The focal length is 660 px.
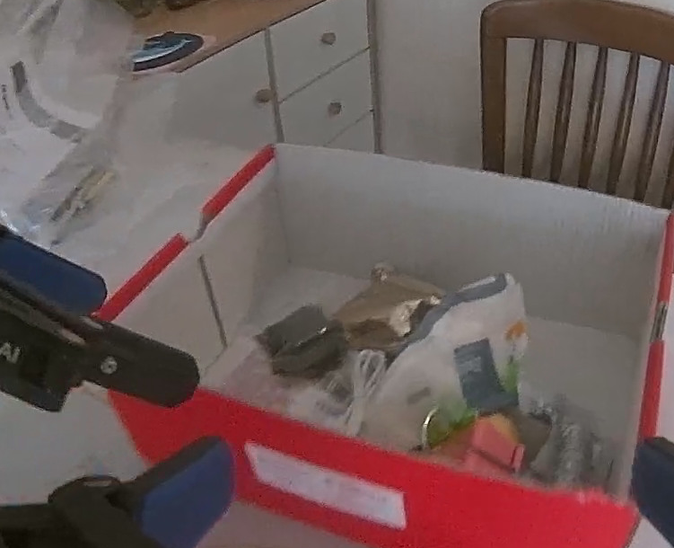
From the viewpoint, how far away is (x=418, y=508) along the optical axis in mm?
285

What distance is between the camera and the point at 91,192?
2.095 ft

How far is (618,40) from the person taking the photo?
966mm

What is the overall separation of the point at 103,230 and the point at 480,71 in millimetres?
822

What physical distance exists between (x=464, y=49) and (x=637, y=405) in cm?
100.4

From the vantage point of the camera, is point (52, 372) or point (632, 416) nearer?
point (52, 372)

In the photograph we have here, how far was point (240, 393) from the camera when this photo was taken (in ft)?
1.294

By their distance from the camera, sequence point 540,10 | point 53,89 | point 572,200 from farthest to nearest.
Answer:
1. point 540,10
2. point 53,89
3. point 572,200

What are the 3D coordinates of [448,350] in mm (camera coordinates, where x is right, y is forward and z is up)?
(54, 325, -38)

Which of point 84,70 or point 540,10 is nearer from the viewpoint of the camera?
point 84,70

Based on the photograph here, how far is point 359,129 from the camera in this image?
4.326ft

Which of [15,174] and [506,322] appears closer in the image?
[506,322]

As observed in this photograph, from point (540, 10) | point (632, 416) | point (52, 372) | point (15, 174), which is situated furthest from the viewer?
point (540, 10)

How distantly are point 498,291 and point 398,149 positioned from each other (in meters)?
1.062

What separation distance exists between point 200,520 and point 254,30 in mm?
958

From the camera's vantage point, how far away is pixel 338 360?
1.279 feet

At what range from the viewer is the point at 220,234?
0.435 m

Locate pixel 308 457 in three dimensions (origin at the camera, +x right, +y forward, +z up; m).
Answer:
(-0.014, 0.296, -0.083)

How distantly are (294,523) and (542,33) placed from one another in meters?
0.920

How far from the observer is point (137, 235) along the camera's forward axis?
0.595 m

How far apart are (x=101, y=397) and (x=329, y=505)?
0.206 metres

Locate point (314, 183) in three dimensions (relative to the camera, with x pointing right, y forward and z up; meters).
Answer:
(-0.017, 0.478, 0.064)

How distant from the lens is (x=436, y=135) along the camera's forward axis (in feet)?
4.339
